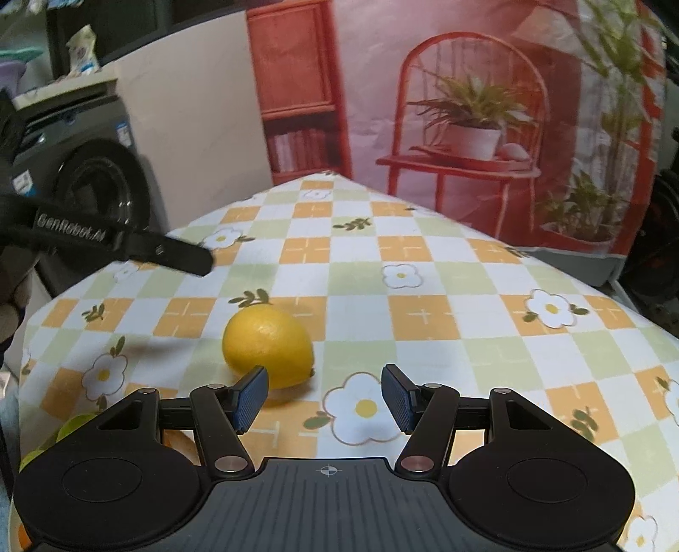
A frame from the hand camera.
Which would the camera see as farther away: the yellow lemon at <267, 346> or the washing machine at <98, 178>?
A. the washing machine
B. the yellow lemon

A

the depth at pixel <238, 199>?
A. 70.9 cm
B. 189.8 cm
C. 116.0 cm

C

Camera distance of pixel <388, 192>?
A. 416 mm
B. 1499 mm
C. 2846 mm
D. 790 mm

D

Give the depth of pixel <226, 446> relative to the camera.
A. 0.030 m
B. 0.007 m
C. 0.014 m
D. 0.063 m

D

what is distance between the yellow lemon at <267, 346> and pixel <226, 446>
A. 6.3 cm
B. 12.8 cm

B

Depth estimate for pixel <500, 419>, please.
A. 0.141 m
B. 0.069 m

B

